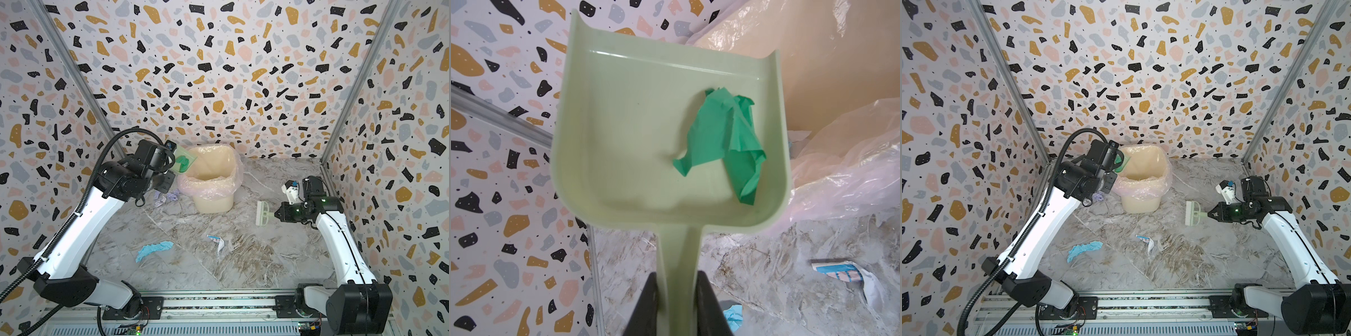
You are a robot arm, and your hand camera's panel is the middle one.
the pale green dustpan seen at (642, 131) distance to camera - 12.2 cm.
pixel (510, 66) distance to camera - 40.9 cm.
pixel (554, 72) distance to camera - 44.9 cm.
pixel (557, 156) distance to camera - 8.7 cm.
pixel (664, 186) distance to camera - 11.6 cm.
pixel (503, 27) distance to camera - 35.7 cm.
